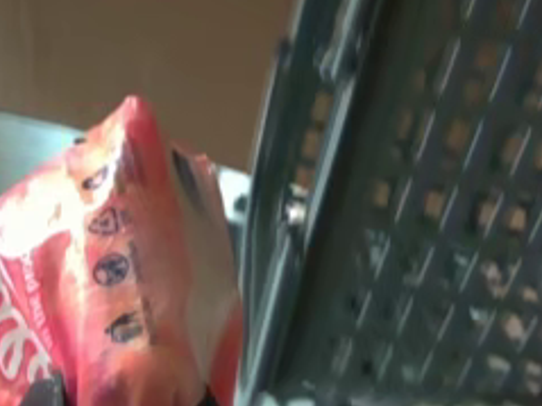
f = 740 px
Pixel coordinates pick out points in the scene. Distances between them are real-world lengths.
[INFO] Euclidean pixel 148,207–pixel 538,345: 397 millimetres
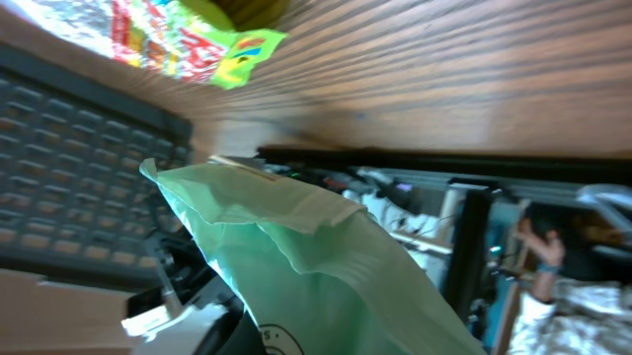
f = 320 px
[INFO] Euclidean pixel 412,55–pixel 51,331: 1065 millimetres
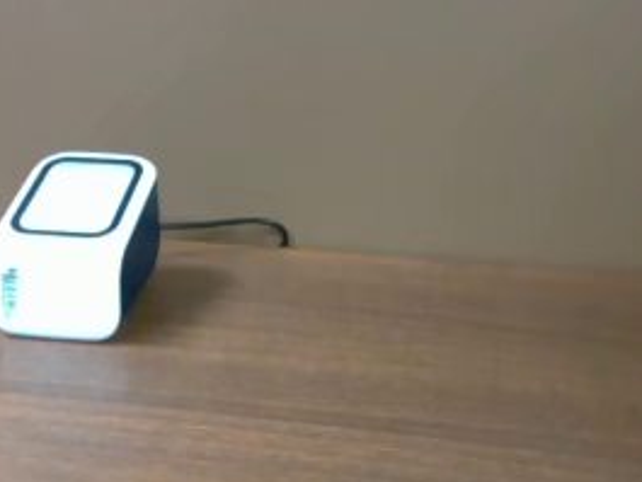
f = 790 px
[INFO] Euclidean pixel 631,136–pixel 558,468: 287 millimetres
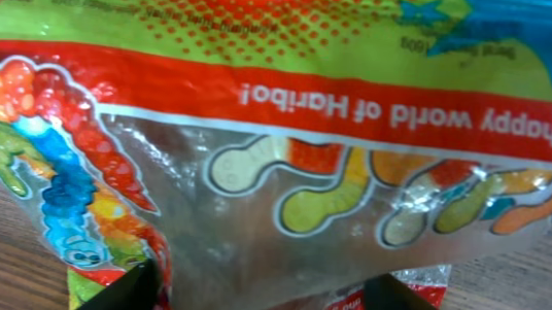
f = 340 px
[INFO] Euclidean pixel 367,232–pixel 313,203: 13 millimetres
